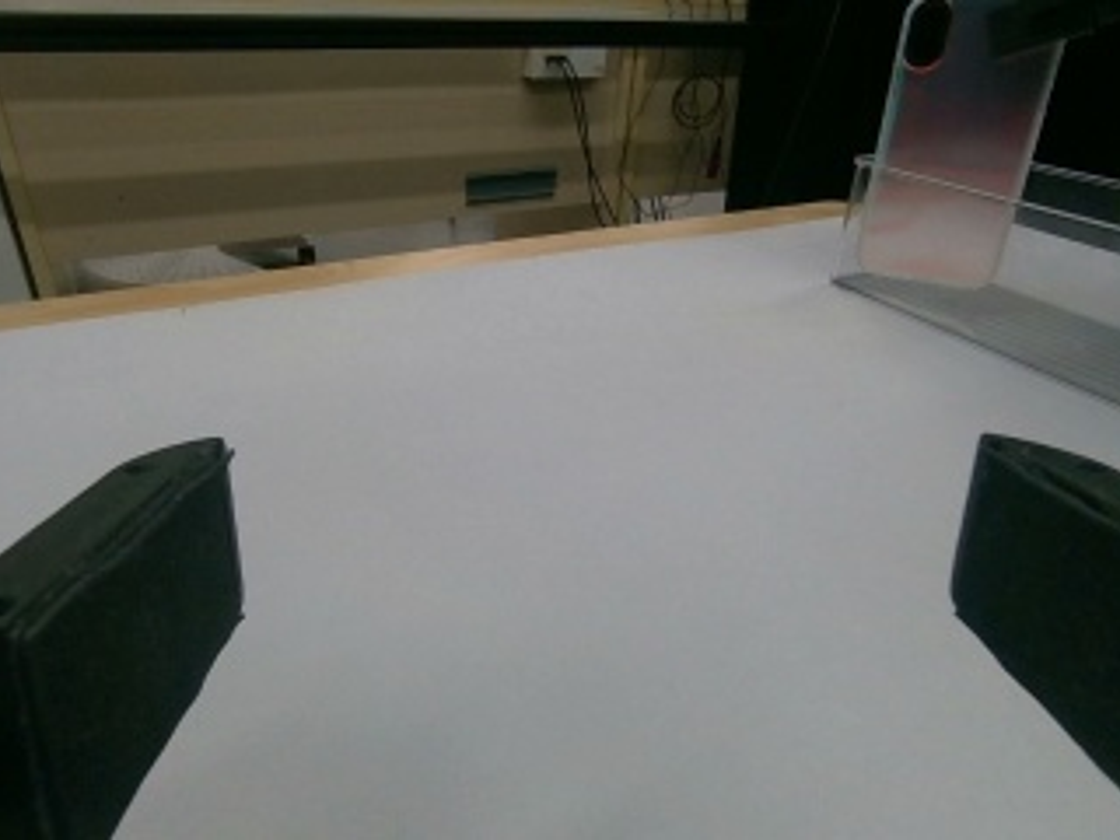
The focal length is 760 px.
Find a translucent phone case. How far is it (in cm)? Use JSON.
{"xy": [967, 96], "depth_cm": 38.6}
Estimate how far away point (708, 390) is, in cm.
33.5
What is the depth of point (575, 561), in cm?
23.3
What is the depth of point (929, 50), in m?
0.388
